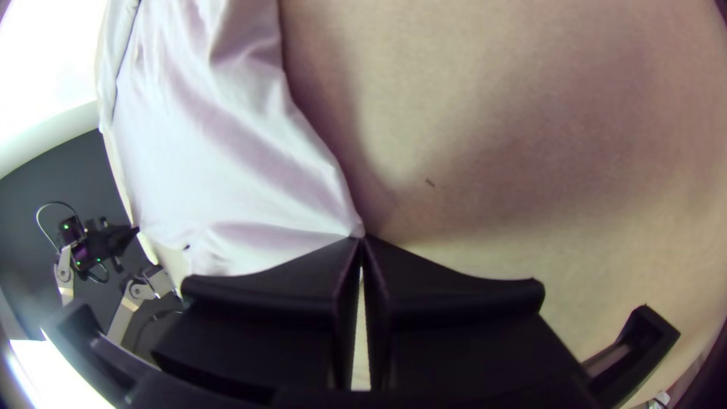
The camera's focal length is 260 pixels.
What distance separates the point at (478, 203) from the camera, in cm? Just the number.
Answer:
8.5
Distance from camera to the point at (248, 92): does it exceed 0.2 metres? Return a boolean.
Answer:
false
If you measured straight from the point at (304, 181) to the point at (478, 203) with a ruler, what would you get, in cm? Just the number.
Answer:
7.2
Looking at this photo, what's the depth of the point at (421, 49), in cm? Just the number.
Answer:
7.5
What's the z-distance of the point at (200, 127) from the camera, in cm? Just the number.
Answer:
13.9
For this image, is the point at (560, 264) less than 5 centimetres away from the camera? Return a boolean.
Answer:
false
